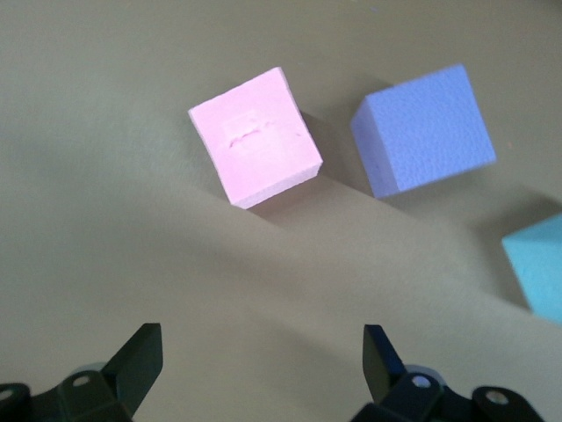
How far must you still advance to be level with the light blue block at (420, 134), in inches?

The light blue block at (420, 134) is 1.6 in ahead.

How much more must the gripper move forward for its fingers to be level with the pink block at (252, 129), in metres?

Around 0.046 m to go.

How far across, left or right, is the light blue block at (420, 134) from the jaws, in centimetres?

8.9 cm right to line up with the light blue block at (420, 134).

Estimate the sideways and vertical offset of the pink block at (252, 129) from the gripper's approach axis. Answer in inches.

To center the pink block at (252, 129) on the tool axis, the gripper moves 0.3 in left and 4.3 in up.

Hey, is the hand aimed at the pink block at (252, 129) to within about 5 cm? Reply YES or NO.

NO.

